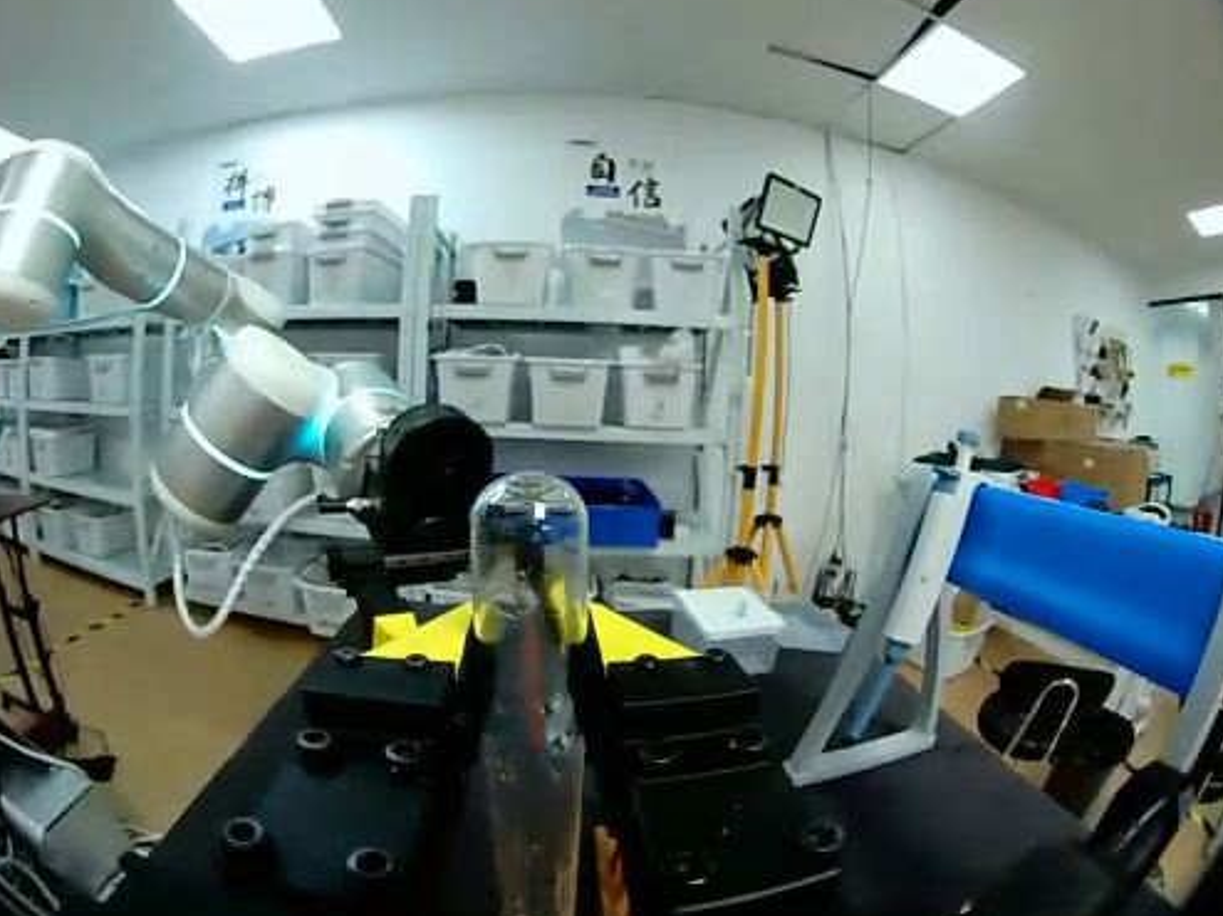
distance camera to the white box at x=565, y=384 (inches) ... 69.0
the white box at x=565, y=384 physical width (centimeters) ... 24.2
